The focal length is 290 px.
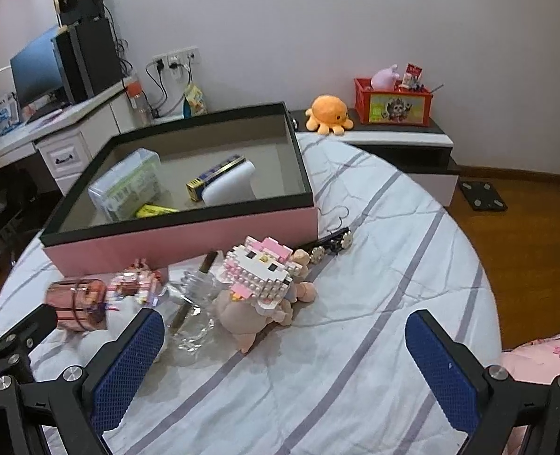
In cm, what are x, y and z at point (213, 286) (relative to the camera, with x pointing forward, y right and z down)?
(19.6, -4.6, 4.1)

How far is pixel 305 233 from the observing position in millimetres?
243

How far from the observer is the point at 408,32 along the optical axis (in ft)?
3.386

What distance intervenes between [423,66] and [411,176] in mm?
598

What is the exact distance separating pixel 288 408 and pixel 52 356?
0.214 m

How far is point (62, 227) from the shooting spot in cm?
26.3

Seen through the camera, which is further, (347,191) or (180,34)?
(180,34)

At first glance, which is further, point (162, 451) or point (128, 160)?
point (128, 160)

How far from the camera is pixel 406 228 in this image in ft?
0.846

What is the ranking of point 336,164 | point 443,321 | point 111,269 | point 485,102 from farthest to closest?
point 485,102 → point 336,164 → point 111,269 → point 443,321

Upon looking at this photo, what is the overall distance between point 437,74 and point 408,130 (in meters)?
0.430

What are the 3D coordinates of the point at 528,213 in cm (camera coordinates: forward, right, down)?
(121.2, 143.9, -8.5)

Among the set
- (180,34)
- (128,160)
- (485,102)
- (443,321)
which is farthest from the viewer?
(485,102)

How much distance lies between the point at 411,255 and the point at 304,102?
4.166 ft

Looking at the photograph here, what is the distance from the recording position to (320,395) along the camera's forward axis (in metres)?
0.160

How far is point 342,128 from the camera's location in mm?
1095

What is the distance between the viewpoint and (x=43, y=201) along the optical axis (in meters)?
1.733

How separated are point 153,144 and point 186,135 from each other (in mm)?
57

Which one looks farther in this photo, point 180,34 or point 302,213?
point 180,34

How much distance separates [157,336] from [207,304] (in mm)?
96

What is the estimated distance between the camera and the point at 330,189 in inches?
12.40

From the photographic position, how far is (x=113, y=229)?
0.734 feet

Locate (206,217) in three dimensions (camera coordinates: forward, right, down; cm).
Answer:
(22.5, -5.9, -0.8)
